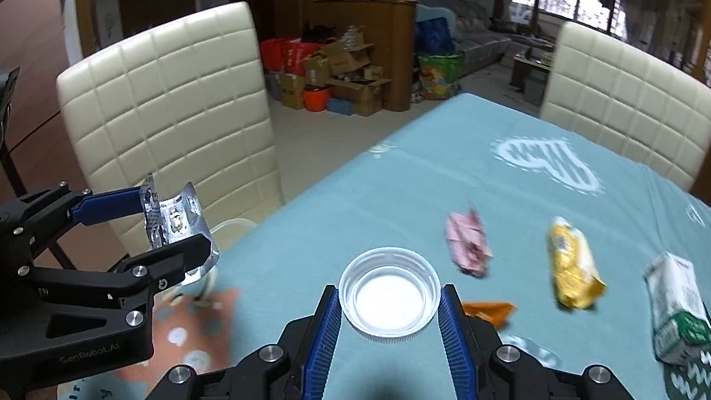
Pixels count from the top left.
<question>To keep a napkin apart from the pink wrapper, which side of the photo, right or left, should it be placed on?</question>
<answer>left</answer>
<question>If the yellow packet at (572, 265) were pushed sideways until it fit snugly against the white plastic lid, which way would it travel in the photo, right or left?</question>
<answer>left</answer>
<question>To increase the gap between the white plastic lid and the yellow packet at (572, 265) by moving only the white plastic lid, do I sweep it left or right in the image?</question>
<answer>left</answer>
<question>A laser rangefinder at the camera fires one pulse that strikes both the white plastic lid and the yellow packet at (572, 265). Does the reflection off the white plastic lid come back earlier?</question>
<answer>yes</answer>
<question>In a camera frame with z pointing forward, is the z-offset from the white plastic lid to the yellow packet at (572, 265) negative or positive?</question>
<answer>positive</answer>
